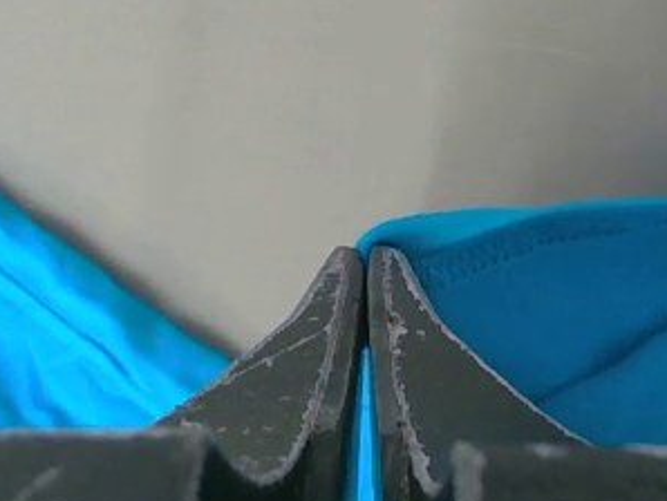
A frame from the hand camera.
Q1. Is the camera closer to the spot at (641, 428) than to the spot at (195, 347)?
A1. yes

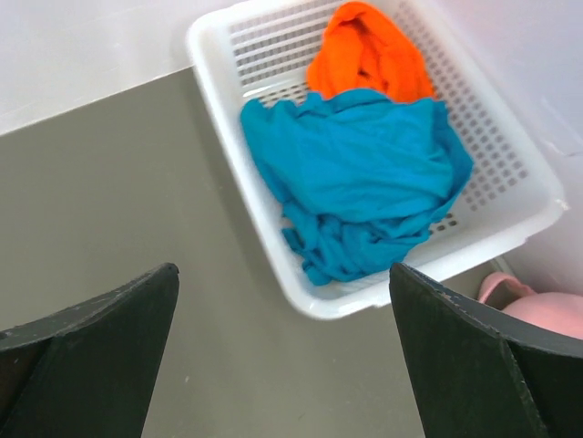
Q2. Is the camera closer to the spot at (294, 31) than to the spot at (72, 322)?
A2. no

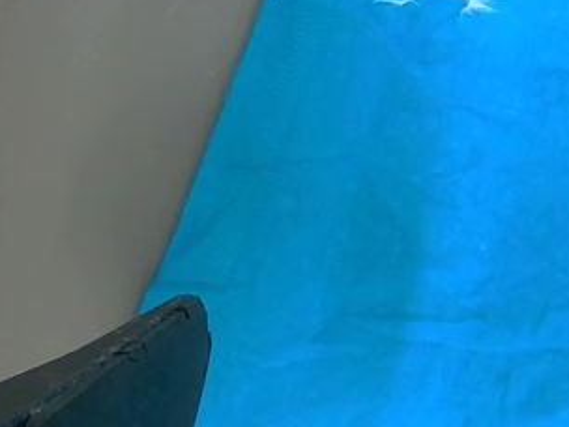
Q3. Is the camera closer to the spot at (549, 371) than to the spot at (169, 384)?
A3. no

